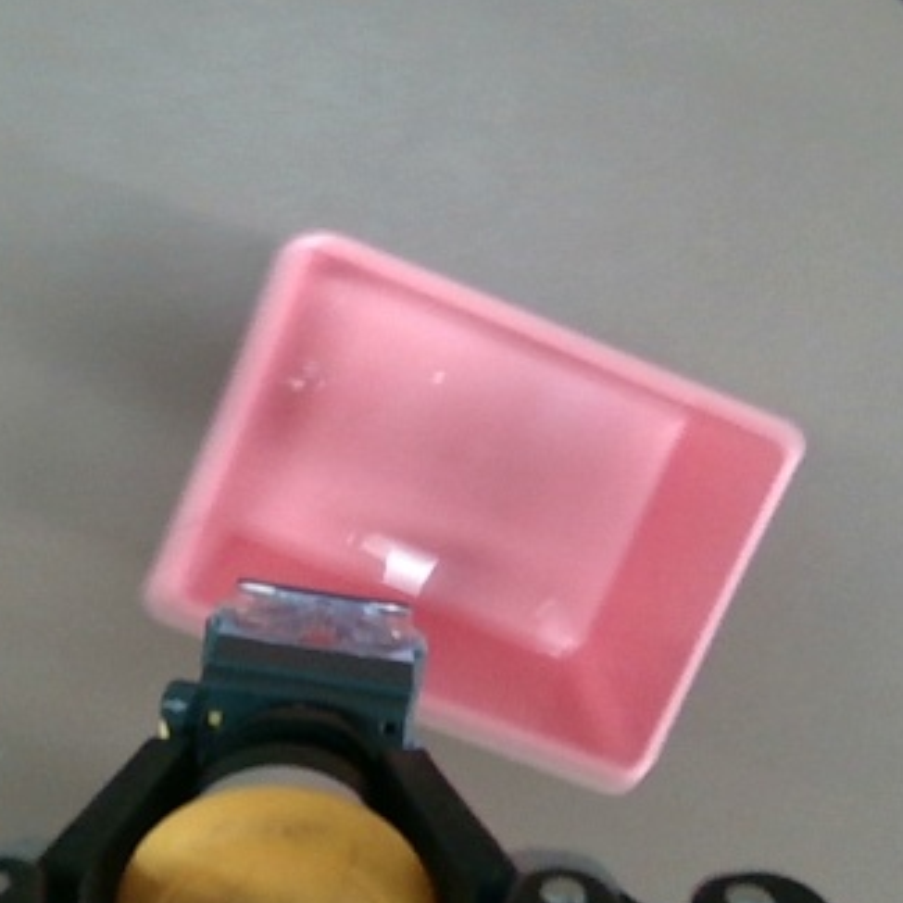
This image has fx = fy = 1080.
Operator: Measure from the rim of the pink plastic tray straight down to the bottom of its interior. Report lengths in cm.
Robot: 7
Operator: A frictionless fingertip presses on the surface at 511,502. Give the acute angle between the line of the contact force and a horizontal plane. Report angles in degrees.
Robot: 90
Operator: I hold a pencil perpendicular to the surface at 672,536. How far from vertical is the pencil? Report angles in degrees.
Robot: 86
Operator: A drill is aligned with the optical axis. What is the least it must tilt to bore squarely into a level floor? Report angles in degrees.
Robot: 13
